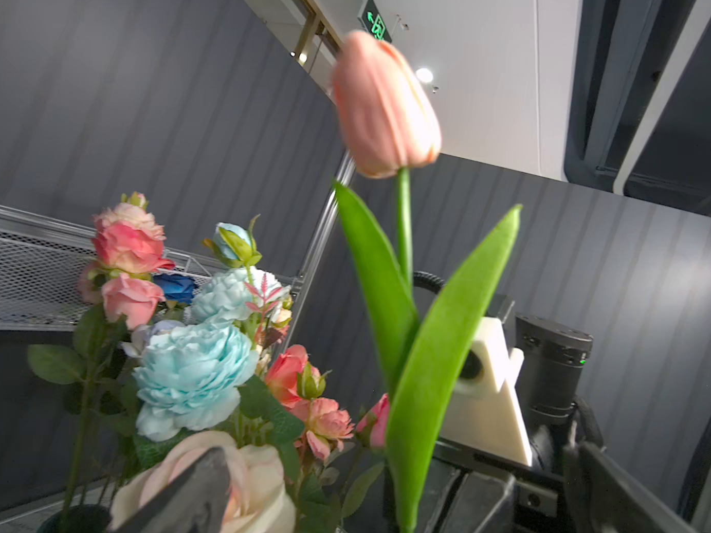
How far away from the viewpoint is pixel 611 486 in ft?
0.227

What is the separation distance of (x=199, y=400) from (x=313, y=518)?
7.17 inches

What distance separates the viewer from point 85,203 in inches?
24.13

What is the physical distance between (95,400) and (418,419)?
1.452ft

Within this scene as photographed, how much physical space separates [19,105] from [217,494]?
25.32 inches

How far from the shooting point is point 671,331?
2.060 ft

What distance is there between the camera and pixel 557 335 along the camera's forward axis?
214 mm

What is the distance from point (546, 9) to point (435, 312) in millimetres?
2205

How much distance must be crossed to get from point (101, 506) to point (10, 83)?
509 mm

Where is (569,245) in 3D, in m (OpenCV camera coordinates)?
(0.497, -0.046, 0.743)

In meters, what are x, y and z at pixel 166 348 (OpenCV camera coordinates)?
(-0.117, 0.049, 0.236)

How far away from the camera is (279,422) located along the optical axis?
0.781 ft

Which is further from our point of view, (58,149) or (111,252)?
(58,149)

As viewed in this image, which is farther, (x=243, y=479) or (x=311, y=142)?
(x=311, y=142)

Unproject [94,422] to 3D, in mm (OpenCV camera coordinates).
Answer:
(-282, 159, 418)

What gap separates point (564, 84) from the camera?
205.6cm

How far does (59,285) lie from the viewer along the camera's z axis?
1.885 ft

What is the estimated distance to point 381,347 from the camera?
114 millimetres

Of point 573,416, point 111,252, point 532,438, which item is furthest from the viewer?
point 111,252

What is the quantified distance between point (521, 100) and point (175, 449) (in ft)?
9.294

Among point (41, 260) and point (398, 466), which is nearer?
point (398, 466)

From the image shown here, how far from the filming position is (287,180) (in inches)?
36.40

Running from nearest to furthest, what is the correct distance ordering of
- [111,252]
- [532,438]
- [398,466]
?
[398,466], [532,438], [111,252]
